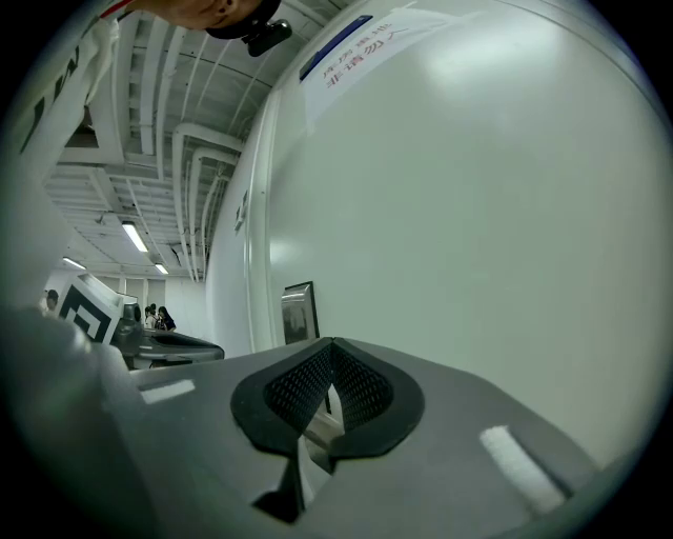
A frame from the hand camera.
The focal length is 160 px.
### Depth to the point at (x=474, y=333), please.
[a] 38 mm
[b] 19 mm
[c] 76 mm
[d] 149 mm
[c] 76 mm

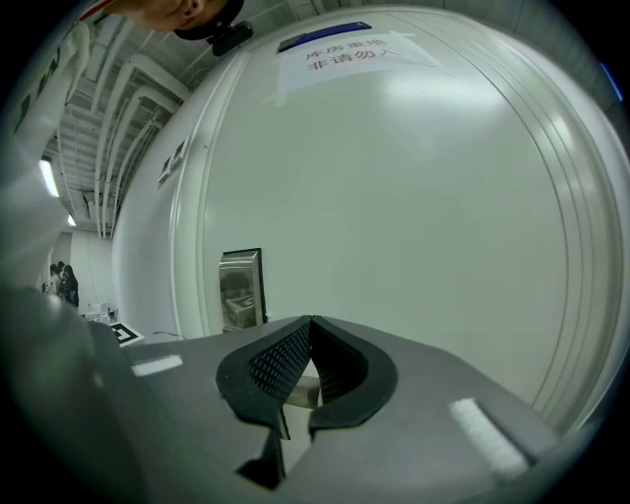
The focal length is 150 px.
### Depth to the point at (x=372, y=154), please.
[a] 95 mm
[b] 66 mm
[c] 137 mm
[c] 137 mm

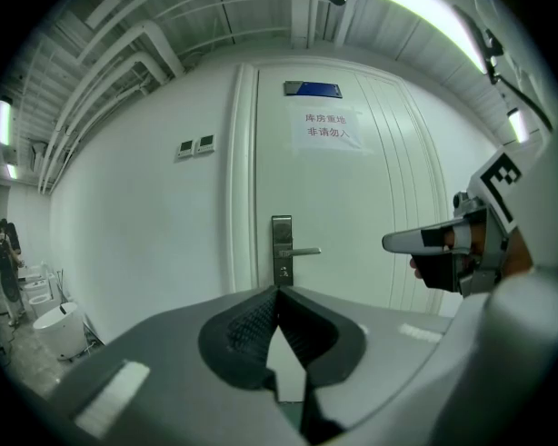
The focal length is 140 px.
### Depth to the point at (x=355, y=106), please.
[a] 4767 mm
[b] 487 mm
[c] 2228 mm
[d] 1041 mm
[b] 487 mm

